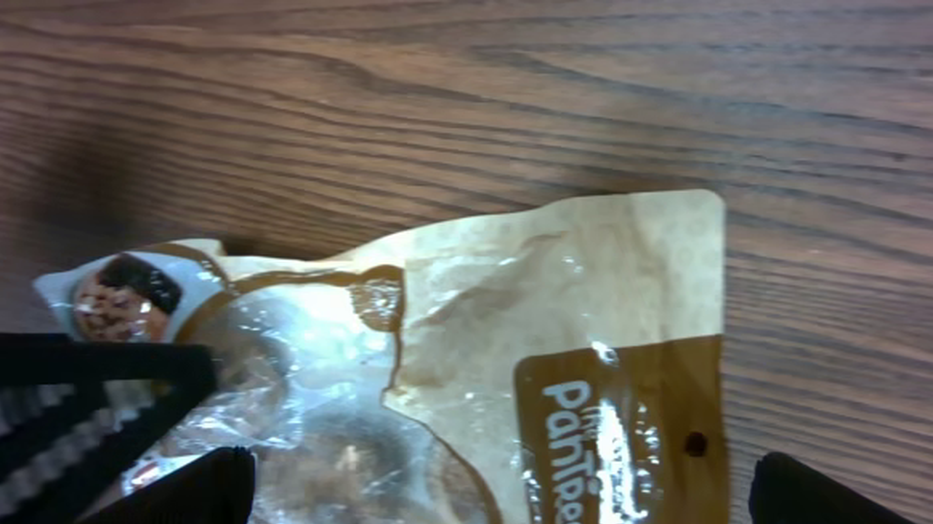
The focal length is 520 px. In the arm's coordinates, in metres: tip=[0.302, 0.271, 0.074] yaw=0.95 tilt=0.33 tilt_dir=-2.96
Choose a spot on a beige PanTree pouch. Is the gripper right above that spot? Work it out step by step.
Beige PanTree pouch: pixel (468, 398)
Where the gripper would land: (556, 365)
Offset right in the image ≈ -0.026 m
Offset up in the image ≈ -0.013 m
Image right, in the arm's axes = (cos(yaw), sin(yaw)) = (cos(0.95), sin(0.95)) = (0.582, 0.813)
Image up, in the arm's axes = (-sin(yaw), cos(yaw)) = (-0.813, 0.582)
Move = offset right · image right + offset up · image up = -0.026 · (0.582, 0.813) + (-0.013) · (-0.813, 0.582) = (-0.005, -0.029) m
New position = tip + move = (0.302, 0.271) + (-0.005, -0.029) = (0.297, 0.242) m
Distance to move = √((-0.005)² + (-0.029)²) = 0.029 m
Lined up (within 0.02 m)? 0.029 ≥ 0.02, so no
